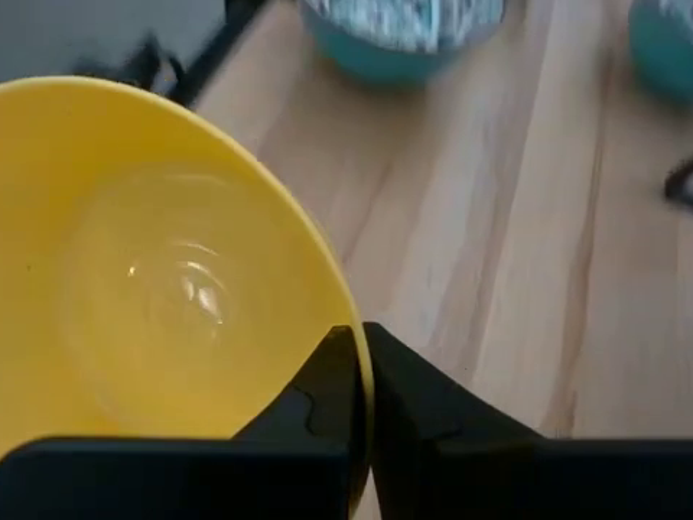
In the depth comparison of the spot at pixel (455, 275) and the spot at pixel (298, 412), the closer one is the spot at pixel (298, 412).
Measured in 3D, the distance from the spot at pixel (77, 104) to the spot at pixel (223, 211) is 44mm.
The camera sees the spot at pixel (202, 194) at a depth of 127mm.
